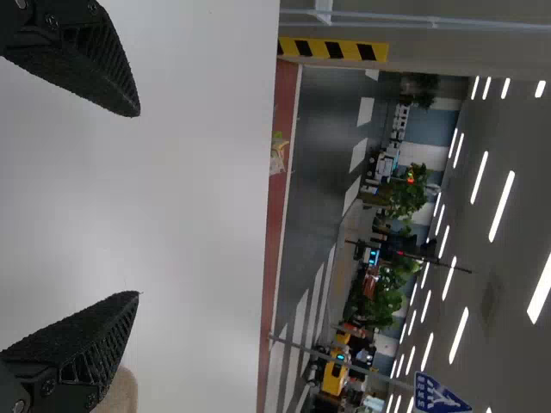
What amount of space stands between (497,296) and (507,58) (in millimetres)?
4353

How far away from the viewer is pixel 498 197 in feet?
19.013

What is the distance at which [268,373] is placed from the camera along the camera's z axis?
416.7 cm

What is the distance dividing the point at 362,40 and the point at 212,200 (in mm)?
1814

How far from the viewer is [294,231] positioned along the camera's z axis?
13.129 feet

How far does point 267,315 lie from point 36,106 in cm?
366.9

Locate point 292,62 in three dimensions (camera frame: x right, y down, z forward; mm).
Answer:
(144, -1167, 2789)

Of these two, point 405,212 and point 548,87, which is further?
point 405,212

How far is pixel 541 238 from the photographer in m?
3.945

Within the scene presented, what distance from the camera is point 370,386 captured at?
865.8 centimetres

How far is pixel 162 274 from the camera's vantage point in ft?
1.210

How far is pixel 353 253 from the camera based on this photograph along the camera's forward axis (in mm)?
9351

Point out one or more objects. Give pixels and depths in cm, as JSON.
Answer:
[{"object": "red floor strip", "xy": [278, 207], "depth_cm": 328.7}]

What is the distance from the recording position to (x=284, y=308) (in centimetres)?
426.8

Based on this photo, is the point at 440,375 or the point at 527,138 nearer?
the point at 527,138

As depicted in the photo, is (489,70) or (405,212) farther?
(405,212)

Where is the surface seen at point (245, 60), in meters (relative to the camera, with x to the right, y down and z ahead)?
(-0.037, -0.184, 0.434)

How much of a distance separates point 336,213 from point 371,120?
3.057m
